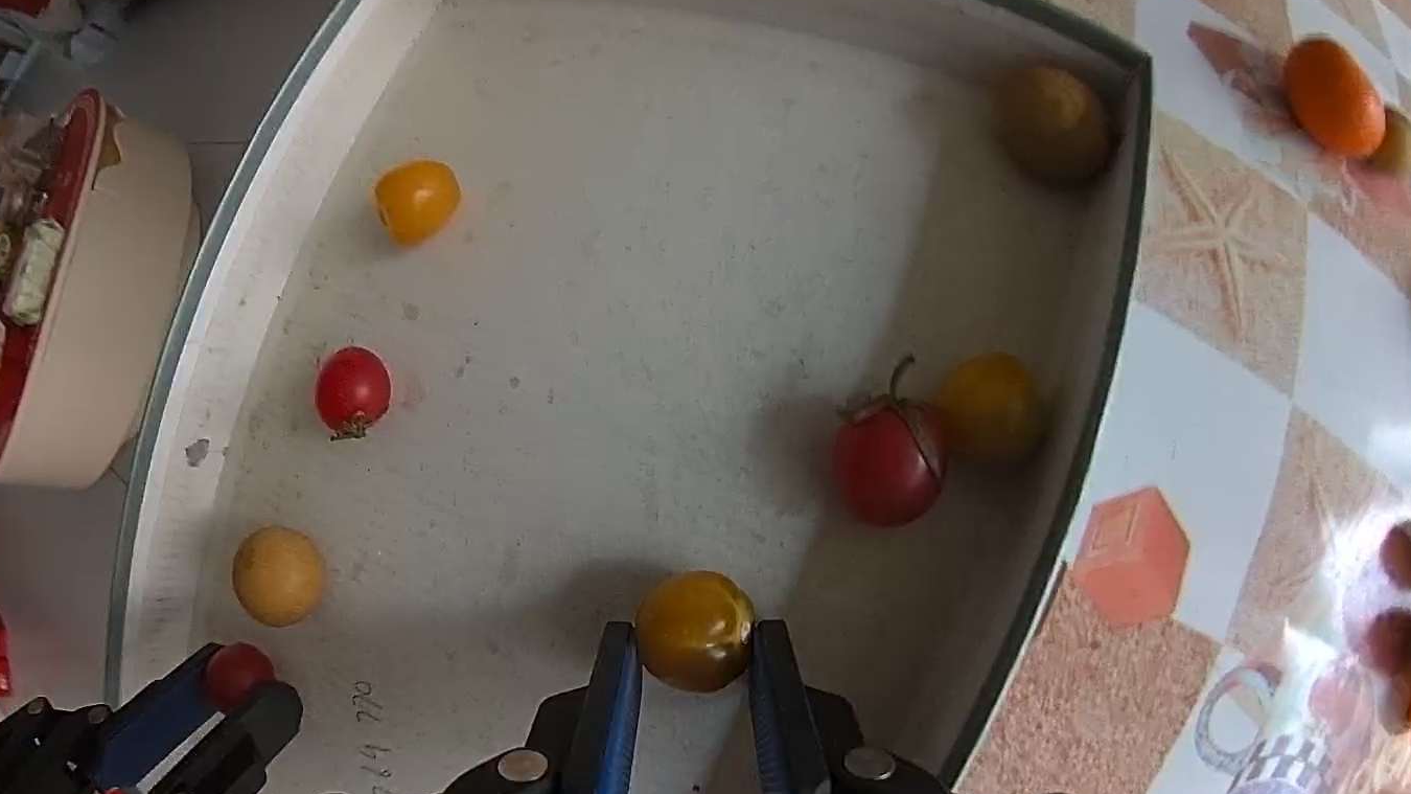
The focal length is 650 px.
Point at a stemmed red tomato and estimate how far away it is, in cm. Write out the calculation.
Position in the image: (887, 449)
Edge pixels: (864, 403), (920, 517)
Size in pixels = sqrt((920 - 864)^2 + (517 - 403)^2) = 127 px
Actual size ≈ 2.3 cm
Depth = focal length * actual size / size in pixels = 650 * 2.3 / 127 = 11.8 cm
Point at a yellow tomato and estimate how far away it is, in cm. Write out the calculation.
Position in the image: (694, 629)
Edge pixels: (682, 689), (704, 570)
Size in pixels = sqrt((704 - 682)^2 + (689 - 570)^2) = 121 px
Actual size ≈ 2.2 cm
Depth = focal length * actual size / size in pixels = 650 * 2.2 / 121 = 11.8 cm
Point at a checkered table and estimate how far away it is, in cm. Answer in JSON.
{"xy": [1220, 261], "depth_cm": 11.3}
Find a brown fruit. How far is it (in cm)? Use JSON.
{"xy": [1053, 125], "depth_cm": 10.2}
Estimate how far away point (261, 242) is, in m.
0.15
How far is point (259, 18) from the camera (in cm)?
94.0
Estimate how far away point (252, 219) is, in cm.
13.9
